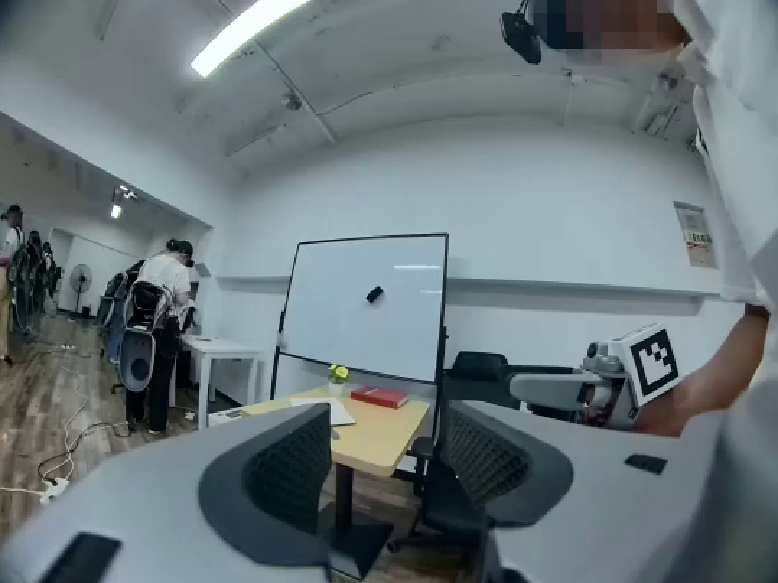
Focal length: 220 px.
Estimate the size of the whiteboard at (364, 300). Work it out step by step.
Actual size ≈ 87.7 cm
Opposite edges: (357, 368), (371, 239)
Size in the image = √((371 − 357)² + (368 − 239)²) = 130 px
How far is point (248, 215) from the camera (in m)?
2.414
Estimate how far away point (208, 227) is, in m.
2.389
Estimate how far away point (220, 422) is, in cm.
119.1
